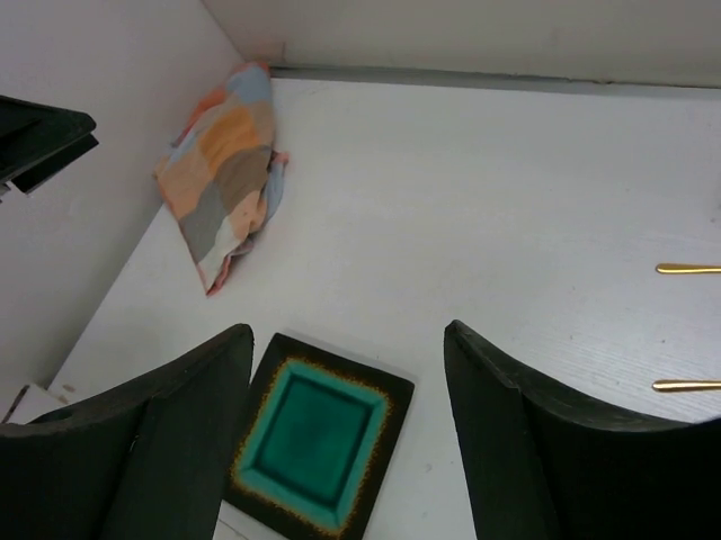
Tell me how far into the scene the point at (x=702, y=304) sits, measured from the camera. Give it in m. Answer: Approximately 0.46 meters.
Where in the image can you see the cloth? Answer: (x=222, y=169)
